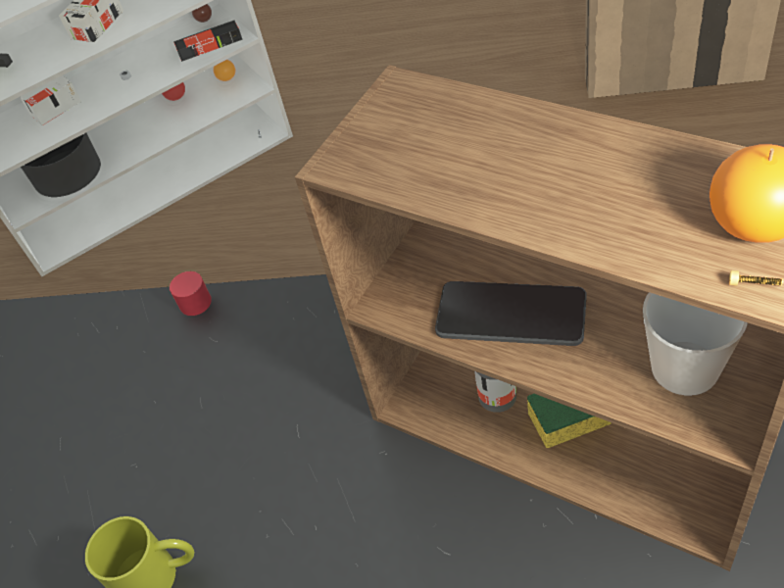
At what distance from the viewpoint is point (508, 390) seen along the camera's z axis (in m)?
1.107

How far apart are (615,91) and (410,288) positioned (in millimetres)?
1843

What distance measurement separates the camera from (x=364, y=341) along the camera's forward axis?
105.5 cm

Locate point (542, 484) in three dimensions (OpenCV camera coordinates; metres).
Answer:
(0.179, 0.227, 1.066)

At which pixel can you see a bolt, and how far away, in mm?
[752,279], 675 mm

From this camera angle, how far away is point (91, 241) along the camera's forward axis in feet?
8.467

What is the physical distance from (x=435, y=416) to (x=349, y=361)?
158mm

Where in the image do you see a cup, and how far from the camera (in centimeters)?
(688, 334), 89.7 centimeters

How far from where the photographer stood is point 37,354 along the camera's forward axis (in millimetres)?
1331

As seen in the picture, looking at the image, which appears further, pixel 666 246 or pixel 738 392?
pixel 738 392

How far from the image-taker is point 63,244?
2591 millimetres

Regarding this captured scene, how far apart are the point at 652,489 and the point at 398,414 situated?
325 millimetres

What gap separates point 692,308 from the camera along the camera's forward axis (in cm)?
87.3

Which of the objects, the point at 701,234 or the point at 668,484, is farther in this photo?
the point at 668,484

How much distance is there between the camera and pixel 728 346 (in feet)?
2.601

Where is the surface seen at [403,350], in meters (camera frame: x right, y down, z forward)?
(0.015, 0.073, 1.164)

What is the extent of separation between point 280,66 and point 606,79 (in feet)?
3.555

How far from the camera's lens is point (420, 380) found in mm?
1186

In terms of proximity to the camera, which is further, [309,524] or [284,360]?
[284,360]
